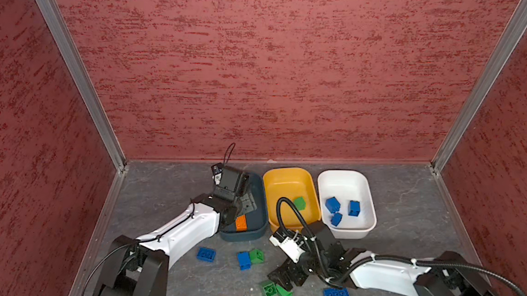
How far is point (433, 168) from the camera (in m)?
1.252
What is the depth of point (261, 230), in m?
0.973
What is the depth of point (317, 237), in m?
0.729
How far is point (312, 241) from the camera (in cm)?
73.1
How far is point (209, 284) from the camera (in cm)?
94.5
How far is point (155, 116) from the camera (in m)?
1.120
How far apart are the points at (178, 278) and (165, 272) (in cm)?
46.6
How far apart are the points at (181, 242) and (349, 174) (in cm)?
69.2
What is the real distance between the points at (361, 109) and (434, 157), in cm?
38.6
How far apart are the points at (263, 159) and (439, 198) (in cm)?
63.3
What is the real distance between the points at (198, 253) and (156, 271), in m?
0.504
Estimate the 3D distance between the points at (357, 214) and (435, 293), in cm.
60.1
